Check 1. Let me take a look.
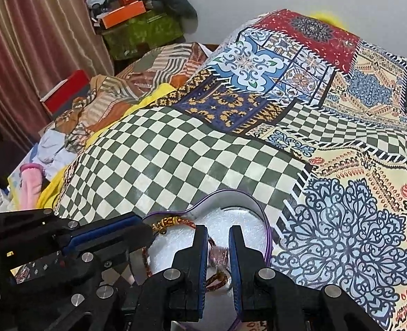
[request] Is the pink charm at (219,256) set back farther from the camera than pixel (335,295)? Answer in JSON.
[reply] {"answer": true}
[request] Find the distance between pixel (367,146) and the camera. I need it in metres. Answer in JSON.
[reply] {"answer_m": 0.184}
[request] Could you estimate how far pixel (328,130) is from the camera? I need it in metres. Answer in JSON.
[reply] {"answer_m": 0.247}
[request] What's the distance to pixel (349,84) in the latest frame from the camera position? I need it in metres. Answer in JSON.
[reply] {"answer_m": 0.340}
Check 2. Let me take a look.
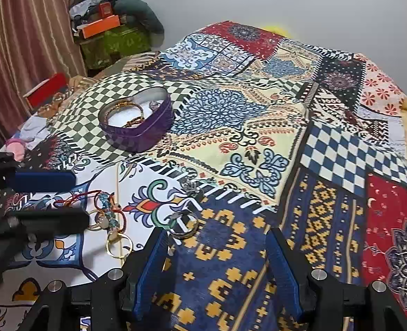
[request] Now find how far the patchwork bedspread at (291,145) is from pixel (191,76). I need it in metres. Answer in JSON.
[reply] {"answer_m": 0.305}
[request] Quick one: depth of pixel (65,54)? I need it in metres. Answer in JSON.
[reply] {"answer_m": 1.364}
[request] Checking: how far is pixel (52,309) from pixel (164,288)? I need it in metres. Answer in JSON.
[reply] {"answer_m": 0.071}
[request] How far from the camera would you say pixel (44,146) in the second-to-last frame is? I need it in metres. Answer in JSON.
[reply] {"answer_m": 0.642}
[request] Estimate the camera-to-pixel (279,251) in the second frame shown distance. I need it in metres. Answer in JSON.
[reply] {"answer_m": 0.092}
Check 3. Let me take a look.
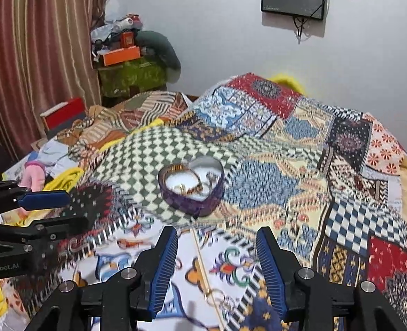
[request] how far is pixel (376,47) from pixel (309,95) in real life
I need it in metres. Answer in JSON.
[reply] {"answer_m": 0.602}
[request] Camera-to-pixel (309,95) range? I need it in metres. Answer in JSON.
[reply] {"answer_m": 1.280}
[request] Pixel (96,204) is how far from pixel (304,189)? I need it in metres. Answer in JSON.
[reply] {"answer_m": 0.320}
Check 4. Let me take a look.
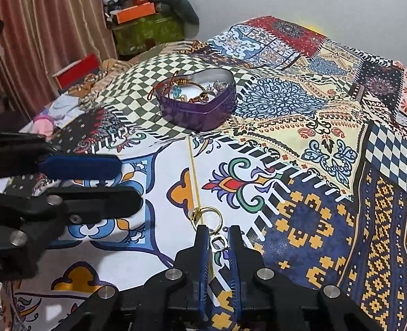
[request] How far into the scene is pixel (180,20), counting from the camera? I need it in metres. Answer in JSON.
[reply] {"answer_m": 1.483}
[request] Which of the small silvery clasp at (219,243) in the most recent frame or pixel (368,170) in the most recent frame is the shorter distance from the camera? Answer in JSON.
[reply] {"answer": "small silvery clasp at (219,243) in the most recent frame"}
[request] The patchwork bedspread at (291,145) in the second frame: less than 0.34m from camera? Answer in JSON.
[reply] {"answer": true}
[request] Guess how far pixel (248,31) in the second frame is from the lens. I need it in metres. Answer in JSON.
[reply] {"answer_m": 0.623}
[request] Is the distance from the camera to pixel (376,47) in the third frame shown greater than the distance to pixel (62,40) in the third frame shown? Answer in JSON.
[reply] {"answer": false}
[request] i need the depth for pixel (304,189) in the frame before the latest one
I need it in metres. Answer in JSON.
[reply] {"answer_m": 0.306}
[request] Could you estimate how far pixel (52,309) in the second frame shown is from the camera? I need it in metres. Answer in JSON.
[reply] {"answer_m": 0.048}
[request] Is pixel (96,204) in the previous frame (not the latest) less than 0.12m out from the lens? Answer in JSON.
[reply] {"answer": false}
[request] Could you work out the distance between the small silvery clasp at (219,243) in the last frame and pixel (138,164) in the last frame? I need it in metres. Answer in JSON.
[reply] {"answer_m": 0.093}
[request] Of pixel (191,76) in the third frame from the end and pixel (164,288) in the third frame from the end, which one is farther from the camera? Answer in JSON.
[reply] {"answer": "pixel (191,76) in the third frame from the end"}
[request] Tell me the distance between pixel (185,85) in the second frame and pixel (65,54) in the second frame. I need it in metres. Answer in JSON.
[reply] {"answer_m": 1.747}
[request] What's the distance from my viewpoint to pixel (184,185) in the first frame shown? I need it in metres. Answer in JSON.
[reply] {"answer_m": 0.193}
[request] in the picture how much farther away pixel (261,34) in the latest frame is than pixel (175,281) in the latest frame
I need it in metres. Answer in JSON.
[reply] {"answer_m": 0.448}
